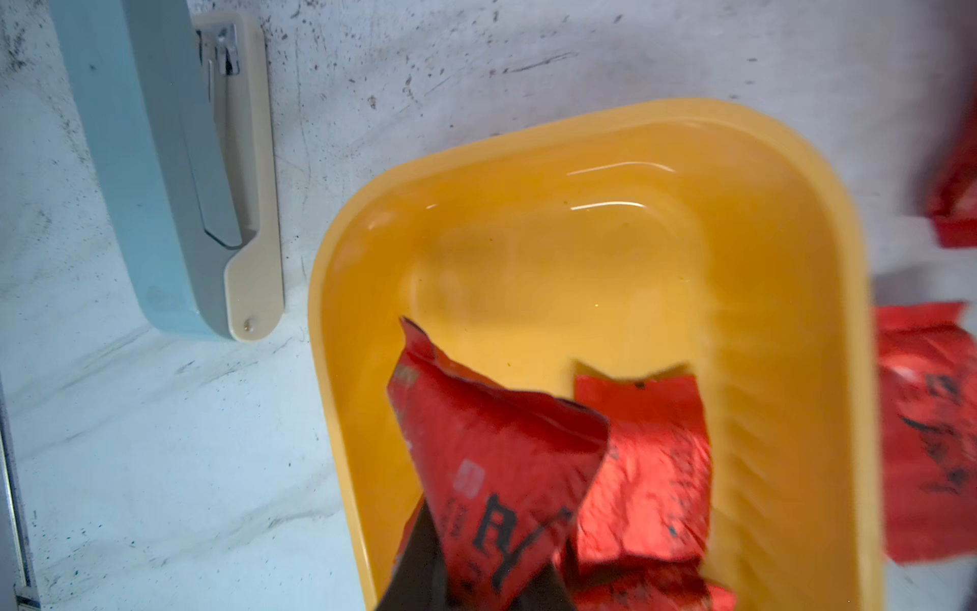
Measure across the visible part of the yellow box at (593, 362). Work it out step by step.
Real span ≈ 16.4 cm
Edge pixels: (317, 374), (873, 351)
Span in the image = √((873 - 317)² + (374 - 351)²) = 556 px
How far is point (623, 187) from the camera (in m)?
0.147
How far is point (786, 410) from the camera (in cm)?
11.7
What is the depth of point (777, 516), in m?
0.129
